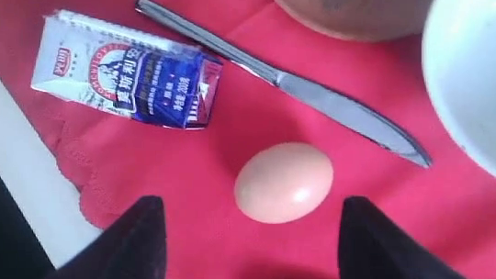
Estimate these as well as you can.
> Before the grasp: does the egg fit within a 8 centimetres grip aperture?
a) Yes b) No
a
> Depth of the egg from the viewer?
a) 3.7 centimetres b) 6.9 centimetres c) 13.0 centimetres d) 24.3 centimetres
d
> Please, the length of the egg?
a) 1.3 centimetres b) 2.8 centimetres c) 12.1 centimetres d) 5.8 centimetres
d
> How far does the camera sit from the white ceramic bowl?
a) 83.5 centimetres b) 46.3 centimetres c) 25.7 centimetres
c
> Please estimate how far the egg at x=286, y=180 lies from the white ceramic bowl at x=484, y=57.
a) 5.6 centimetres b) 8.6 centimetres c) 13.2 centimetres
c
